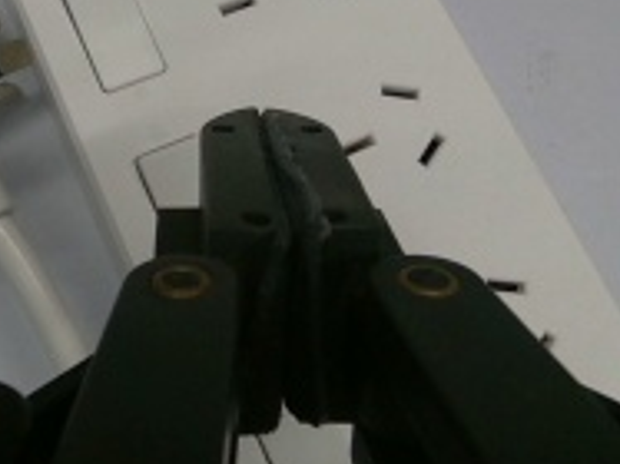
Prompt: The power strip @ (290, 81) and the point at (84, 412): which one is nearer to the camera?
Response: When the power strip @ (290, 81) and the point at (84, 412) are compared by distance to the camera, the closer is the point at (84, 412).

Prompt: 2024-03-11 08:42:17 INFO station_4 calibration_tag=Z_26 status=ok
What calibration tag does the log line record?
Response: The log line records the calibration tag Z_26.

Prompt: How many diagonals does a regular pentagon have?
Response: A regular pentagon has five diagonals.

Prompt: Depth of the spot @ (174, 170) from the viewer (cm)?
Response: Measured from the camera, the spot @ (174, 170) is 14 cm away.

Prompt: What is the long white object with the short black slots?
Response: It looks like a power strip.

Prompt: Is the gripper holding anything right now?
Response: No, its jaws look closed with nothing visible between them.

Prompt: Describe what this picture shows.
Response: A dark two-fingered gripper is seen from above a white panel with short black slots and thin rectangular outlines, on a pale grey-blue surface.

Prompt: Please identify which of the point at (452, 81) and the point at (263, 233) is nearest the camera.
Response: In this photo, of the point at (452, 81) and the point at (263, 233), the one closer to the camera is the point at (263, 233).

